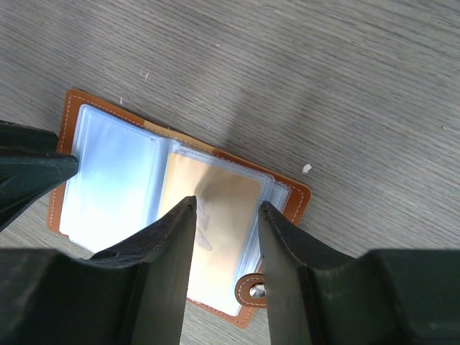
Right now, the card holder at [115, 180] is 7.4 centimeters from the gripper tips.
